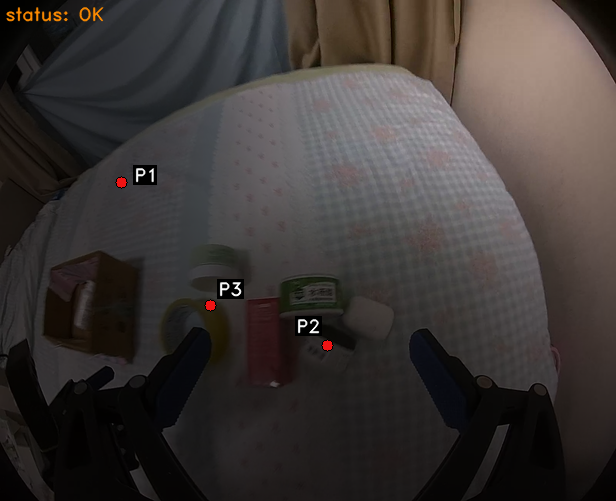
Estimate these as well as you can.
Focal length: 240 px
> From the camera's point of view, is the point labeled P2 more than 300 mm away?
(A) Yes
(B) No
B
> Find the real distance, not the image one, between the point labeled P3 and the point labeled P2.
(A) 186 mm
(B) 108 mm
A
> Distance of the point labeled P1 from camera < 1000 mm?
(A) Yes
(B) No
A
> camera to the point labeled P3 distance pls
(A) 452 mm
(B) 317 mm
B
